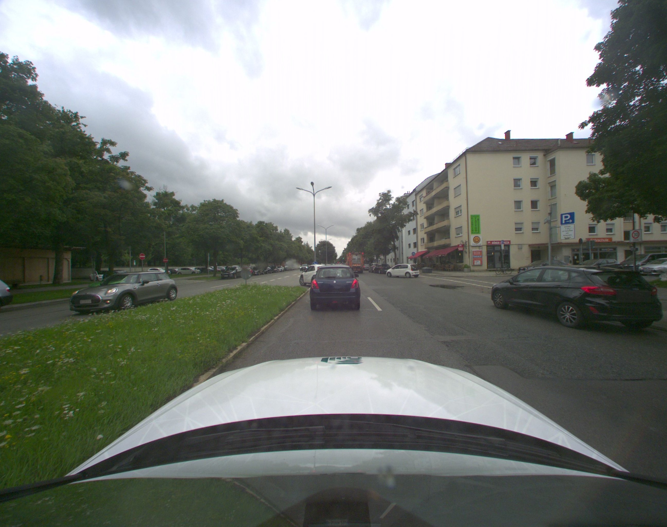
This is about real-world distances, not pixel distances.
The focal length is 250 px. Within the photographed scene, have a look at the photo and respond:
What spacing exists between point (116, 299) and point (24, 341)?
5.17m

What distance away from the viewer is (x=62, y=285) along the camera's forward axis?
868 inches

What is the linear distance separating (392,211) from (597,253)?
26282 mm

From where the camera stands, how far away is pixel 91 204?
1832 cm

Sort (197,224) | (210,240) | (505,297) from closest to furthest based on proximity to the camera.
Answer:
(505,297), (197,224), (210,240)

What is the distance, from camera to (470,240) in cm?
3090

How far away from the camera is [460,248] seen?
31.6 m

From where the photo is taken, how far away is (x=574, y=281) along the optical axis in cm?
588

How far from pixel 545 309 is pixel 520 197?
31042 mm

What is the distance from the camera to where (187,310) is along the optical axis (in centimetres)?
719

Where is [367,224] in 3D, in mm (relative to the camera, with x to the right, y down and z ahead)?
(7221, -9297, 62486)

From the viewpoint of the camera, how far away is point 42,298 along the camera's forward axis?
1380 cm

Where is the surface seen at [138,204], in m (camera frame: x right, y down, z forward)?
(-15.92, -4.49, 19.91)

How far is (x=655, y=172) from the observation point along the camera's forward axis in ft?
32.5

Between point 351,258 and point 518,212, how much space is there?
22.4 meters

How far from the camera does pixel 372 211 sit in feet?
119

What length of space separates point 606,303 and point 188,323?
9141mm

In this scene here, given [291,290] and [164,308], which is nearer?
[164,308]

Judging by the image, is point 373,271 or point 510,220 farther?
point 373,271

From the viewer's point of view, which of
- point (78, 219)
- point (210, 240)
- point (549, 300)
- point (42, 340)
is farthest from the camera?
point (210, 240)

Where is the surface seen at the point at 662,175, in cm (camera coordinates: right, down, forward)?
(1199, -317, 924)

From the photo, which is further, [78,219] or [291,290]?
[78,219]

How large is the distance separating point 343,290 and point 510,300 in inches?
207
